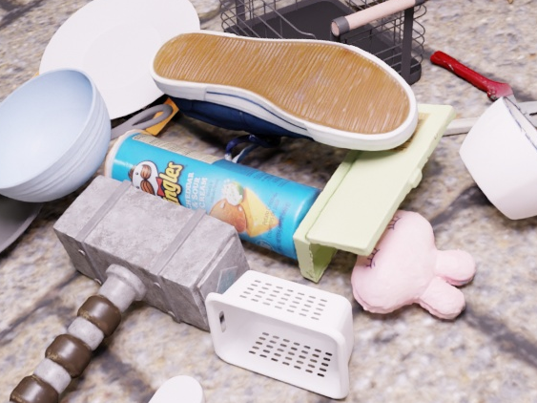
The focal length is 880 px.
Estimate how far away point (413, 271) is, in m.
0.763
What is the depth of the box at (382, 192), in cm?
83.1
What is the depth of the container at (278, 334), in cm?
75.2
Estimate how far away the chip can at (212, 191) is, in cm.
88.0
